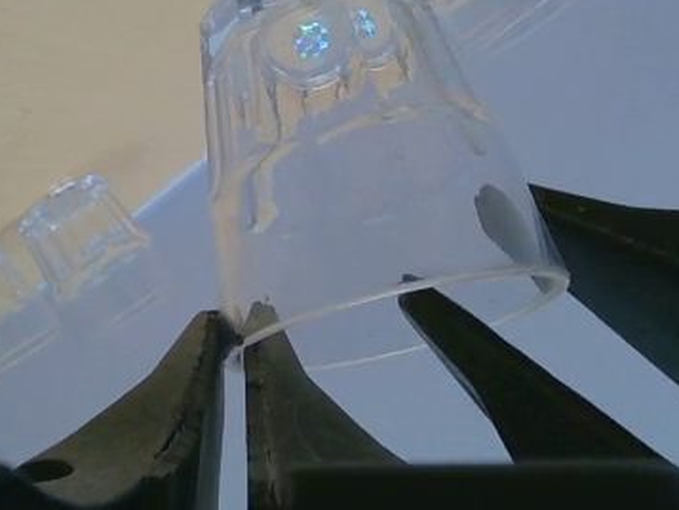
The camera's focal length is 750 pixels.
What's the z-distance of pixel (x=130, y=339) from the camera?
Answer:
71.0 centimeters or so.
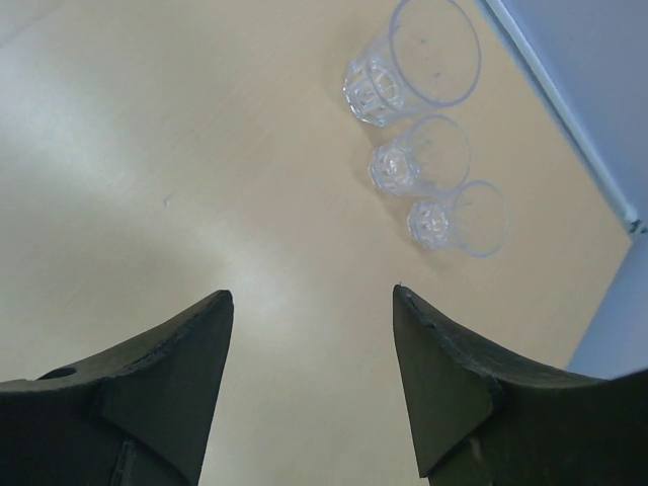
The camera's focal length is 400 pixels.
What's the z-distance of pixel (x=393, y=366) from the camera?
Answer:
37.7 centimeters or so.
